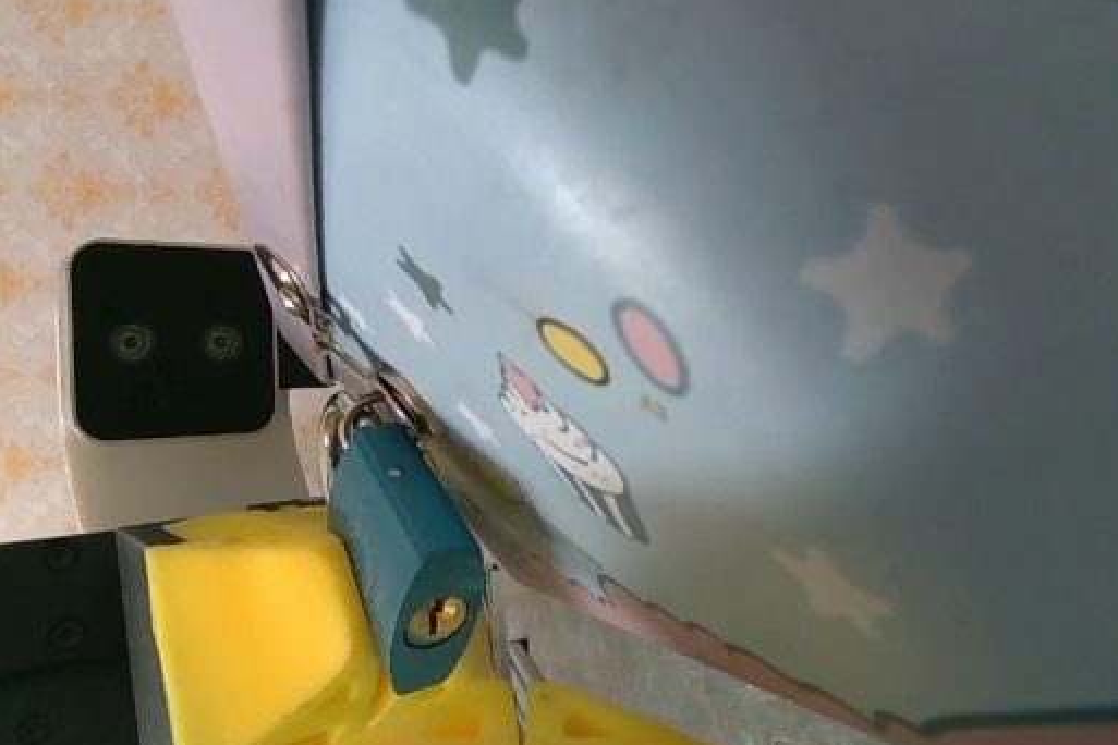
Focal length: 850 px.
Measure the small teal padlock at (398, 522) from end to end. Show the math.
Physical size ≈ 3.4 cm
Opposite edges: (361, 426), (454, 666)
Size in the image = √((454 - 361)² + (666 - 426)²) = 257 px
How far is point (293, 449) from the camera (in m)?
0.198
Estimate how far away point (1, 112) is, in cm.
64.9
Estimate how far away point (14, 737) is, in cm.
15.1
